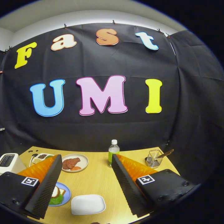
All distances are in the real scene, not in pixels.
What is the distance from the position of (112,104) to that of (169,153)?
526 millimetres

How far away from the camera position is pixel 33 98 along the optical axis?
0.68m

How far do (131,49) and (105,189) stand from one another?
1.08m

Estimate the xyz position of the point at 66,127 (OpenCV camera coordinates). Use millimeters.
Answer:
(-357, 140, 735)

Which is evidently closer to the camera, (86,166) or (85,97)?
(86,166)

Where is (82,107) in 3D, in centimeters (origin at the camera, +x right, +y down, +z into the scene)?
(-21.8, -3.6, 72.2)

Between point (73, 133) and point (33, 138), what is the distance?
0.46 m

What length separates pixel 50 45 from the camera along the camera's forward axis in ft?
2.03

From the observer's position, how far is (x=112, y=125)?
76.3cm

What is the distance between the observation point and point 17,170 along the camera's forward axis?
256mm

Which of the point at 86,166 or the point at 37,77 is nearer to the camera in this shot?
the point at 86,166

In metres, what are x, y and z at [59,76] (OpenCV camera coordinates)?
(-0.387, -0.331, 0.674)

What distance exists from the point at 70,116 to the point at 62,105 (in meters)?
0.12

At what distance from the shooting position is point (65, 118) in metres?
0.72

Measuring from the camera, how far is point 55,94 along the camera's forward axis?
689mm

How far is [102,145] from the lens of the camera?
78.0 cm

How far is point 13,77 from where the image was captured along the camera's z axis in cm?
62.2

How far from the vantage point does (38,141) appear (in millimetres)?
748

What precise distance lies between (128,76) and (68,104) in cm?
51.7

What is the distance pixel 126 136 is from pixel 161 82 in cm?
58.2
